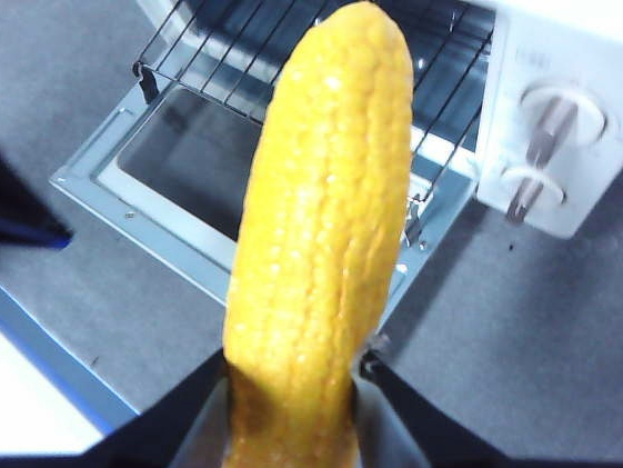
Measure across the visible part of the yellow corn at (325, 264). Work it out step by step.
True size ~ 3.7 cm
Edge pixels: (237, 247), (391, 278)
Size in pixels = sqrt((391 - 237)**2 + (278 - 247)**2) = 157 px
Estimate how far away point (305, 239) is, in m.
0.107
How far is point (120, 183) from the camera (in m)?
0.443
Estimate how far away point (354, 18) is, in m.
0.107
